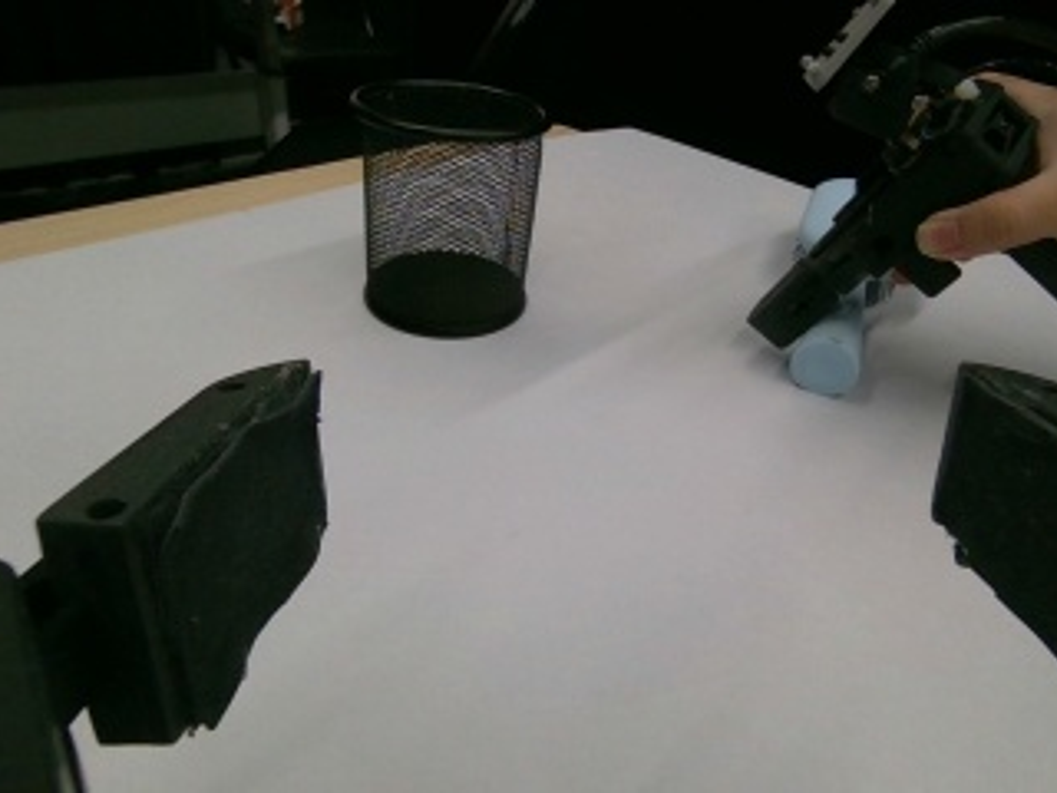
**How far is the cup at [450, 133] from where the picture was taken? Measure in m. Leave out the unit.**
0.287

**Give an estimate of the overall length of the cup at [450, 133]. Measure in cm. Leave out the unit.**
12.8

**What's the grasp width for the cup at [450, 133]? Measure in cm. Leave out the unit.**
7.6

